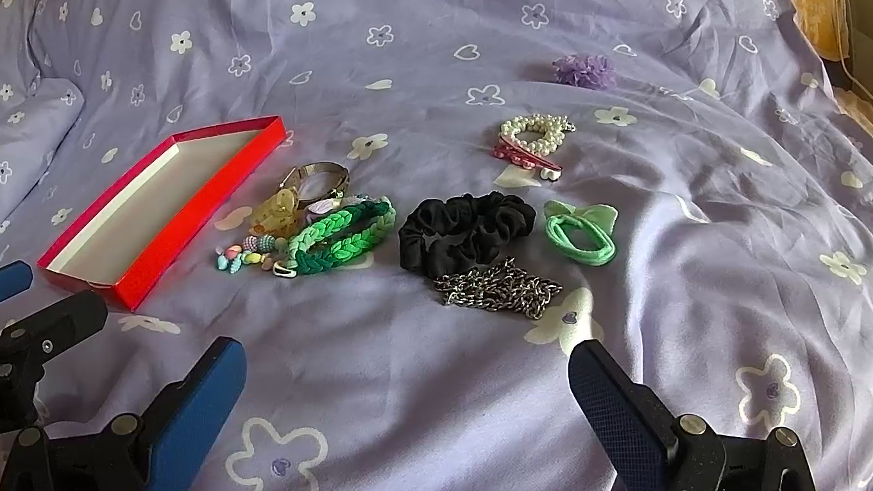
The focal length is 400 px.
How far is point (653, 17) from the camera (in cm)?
46.1
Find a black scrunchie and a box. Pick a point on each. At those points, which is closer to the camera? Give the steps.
Black scrunchie: pixel (472, 228), depth ≈ 23.6 cm
Box: pixel (115, 251), depth ≈ 33.2 cm
Compare the depths: 23.6 < 33.2
Answer: black scrunchie
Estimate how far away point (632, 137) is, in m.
0.299
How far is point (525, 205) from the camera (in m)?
0.233
